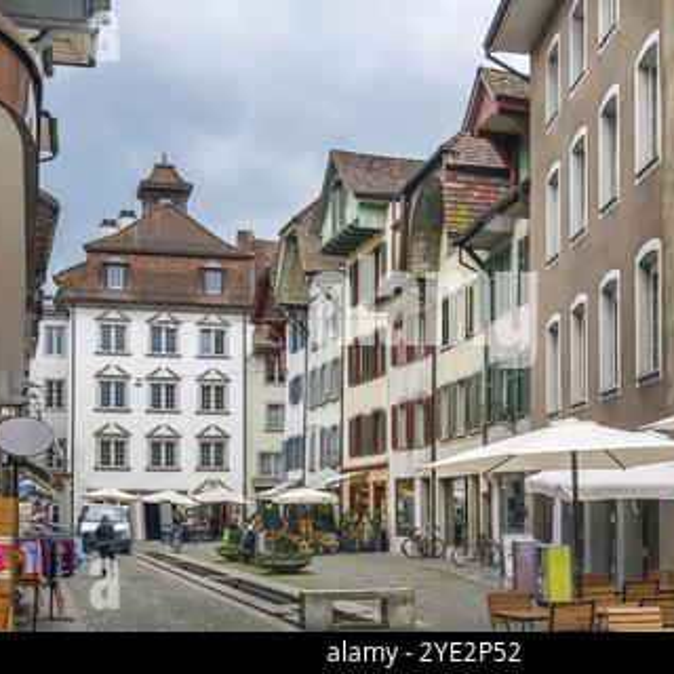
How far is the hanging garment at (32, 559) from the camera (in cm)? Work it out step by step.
Edge pixels: (30, 540), (32, 575)
Physical size ≈ 38.7 cm
Apparent size = sqrt((32 - 30)^2 + (575 - 540)^2) = 35 px
Focal length ≈ 1490 px
Depth = focal length * physical size / apparent size = 1490 * 38.7 / 35 = 1647.5 cm
